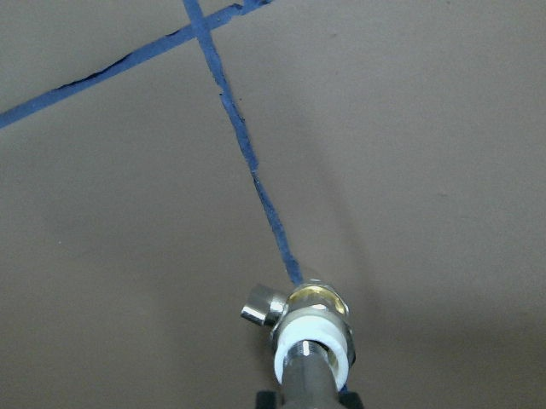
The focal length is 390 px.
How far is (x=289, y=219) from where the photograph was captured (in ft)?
0.886

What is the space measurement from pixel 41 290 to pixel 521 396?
34.5 cm

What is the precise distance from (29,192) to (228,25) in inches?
7.50

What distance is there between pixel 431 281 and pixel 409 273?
15mm

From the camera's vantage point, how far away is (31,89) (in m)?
0.289

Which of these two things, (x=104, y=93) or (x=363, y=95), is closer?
(x=363, y=95)

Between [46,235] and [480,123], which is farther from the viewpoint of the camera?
[46,235]

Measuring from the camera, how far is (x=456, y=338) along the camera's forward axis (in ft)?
0.854

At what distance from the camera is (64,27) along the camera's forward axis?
28.3 cm

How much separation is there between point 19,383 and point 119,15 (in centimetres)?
28.7

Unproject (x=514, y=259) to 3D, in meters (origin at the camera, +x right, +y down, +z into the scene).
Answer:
(0.154, 0.036, 0.253)

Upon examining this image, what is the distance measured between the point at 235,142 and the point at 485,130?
0.163 m

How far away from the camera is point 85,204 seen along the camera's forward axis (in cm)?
28.8

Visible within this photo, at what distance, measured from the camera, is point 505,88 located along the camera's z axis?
24.8 centimetres

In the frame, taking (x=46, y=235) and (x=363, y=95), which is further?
(x=46, y=235)

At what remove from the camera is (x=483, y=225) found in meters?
0.255

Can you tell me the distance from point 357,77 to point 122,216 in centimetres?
19.0

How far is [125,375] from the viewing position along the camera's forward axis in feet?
0.958

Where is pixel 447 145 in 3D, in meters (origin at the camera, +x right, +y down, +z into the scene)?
(0.112, -0.037, 0.255)

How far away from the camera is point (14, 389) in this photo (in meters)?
0.304

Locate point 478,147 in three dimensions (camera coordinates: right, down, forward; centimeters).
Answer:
(13.1, -3.6, 25.2)
